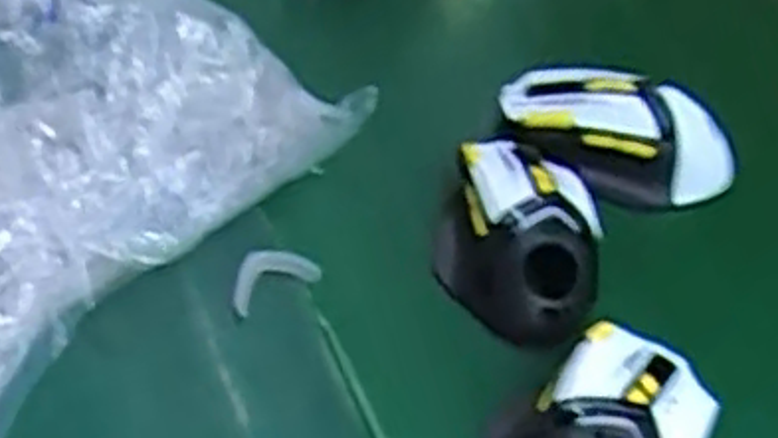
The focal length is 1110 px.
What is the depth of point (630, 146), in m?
0.568
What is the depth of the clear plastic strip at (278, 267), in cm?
49.5
